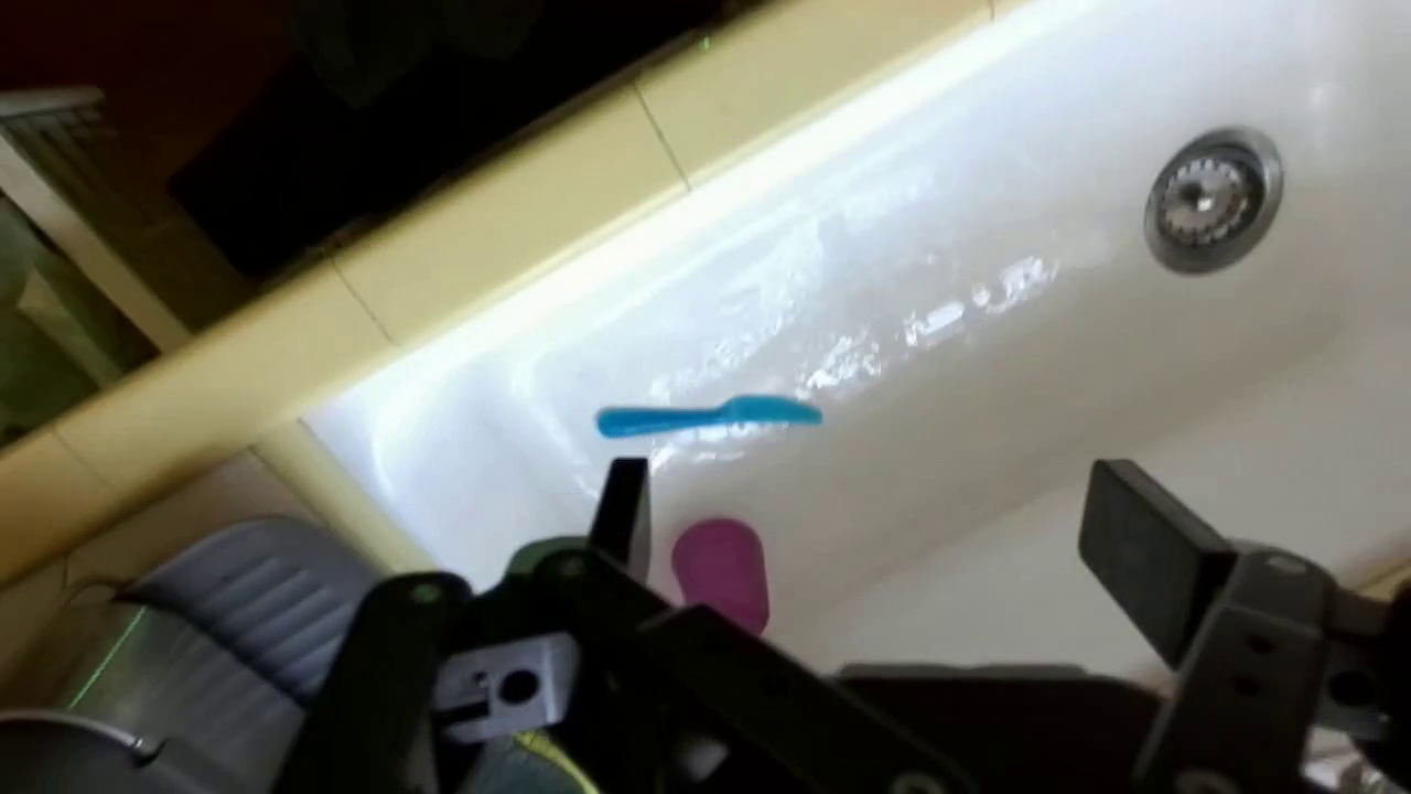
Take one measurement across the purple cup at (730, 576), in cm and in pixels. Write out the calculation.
Real size ≈ 7.1 cm
Edge pixels: (676, 580), (766, 574)
Apparent size = √((766 - 676)² + (580 - 574)²) = 90 px
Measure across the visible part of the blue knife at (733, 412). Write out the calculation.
Real size ≈ 17.1 cm
Edge pixels: (595, 423), (816, 406)
Apparent size = √((816 - 595)² + (423 - 406)²) = 222 px
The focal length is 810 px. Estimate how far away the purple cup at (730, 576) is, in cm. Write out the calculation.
Distance from the camera = focal length · real size / apparent size = 810 · 7.1 / 90 = 63.9 cm
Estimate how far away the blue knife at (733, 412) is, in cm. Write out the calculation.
Distance from the camera = focal length · real size / apparent size = 810 · 17.1 / 222 = 62.4 cm
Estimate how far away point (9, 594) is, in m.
0.399
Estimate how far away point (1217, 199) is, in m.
0.616
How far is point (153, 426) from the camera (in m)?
0.376
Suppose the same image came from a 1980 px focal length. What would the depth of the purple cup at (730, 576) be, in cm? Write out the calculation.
Distance from the camera = focal length · real size / apparent size = 1980 · 7.1 / 90 = 156.2 cm
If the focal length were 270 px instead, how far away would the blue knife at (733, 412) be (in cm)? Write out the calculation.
Distance from the camera = focal length · real size / apparent size = 270 · 17.1 / 222 = 20.8 cm
